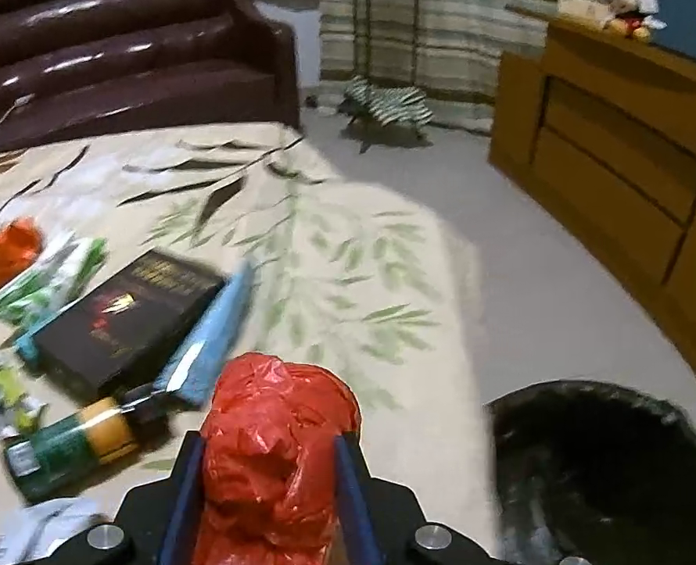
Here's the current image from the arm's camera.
the depth at the spot at pixel (233, 26)? A rough figure will do.
1.9 m
Camera-to-spot at pixel (290, 486) range? A rough figure will do.
0.1 m
Say whether the spot at pixel (183, 530) sits closer to the lens than the spot at pixel (604, 176) does. Return a boolean.
true
quick q: the spot at pixel (449, 419) farther from cam than the spot at pixel (83, 106)? Return a boolean.
false
What's the camera depth reading for the spot at pixel (515, 282)? A rough figure will do.
1.3 m
